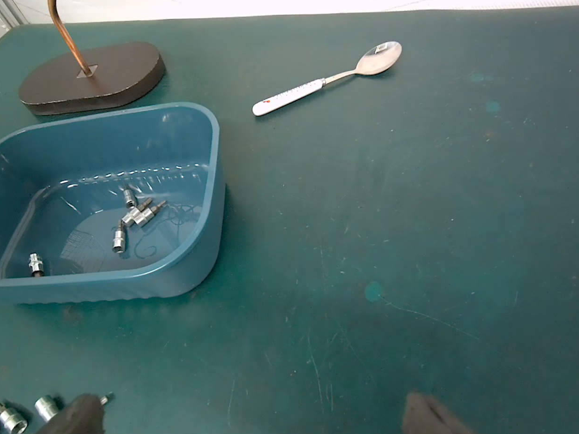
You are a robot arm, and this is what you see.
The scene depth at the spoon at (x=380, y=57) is 376 millimeters.
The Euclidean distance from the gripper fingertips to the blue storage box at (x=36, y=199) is 361 millimeters.
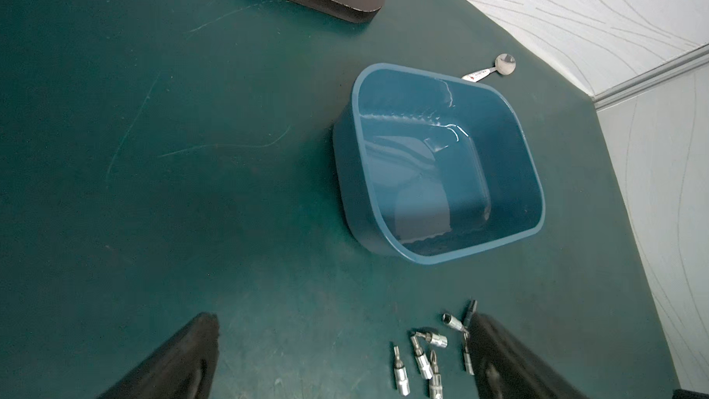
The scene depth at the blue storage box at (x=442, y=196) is 307 millimeters.
